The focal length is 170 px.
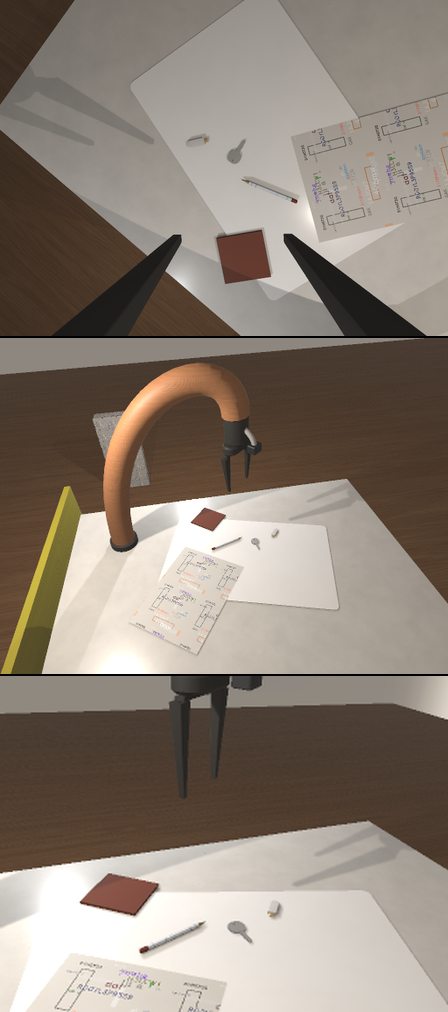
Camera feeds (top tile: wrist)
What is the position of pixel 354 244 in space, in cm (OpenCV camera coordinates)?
(24.7, 14.5, 32.3)

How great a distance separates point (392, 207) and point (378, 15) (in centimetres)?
35.8

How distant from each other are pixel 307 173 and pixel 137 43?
0.42 metres

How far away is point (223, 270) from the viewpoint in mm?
334

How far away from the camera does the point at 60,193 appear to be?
106.2cm

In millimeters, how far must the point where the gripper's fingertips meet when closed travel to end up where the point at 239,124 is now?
243

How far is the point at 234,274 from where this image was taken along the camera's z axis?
0.33 metres

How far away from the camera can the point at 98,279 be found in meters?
1.06

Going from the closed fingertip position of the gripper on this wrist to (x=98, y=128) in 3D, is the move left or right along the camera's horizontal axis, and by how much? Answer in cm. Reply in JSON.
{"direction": "left", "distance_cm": 26.2}

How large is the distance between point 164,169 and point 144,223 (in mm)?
119

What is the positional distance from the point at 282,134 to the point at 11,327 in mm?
1994

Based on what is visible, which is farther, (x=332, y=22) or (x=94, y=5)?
(x=94, y=5)

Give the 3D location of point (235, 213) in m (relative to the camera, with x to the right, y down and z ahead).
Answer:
(0.023, 0.090, 0.335)

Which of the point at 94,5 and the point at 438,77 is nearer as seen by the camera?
the point at 438,77

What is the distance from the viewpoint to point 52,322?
1081 millimetres

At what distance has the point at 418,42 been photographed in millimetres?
312

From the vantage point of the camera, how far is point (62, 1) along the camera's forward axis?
1.04m

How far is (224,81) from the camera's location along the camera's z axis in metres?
0.33

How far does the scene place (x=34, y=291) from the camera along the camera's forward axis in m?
1.08

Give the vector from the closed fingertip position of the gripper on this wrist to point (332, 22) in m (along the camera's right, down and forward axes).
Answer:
(0.197, -0.328, 0.186)

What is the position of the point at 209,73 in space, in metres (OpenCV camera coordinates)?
(-0.029, -0.185, 0.333)

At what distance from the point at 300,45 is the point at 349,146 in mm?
211

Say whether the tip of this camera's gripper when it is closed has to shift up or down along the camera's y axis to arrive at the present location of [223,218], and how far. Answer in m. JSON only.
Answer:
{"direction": "down", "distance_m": 0.044}

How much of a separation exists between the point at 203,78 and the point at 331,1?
0.28 metres
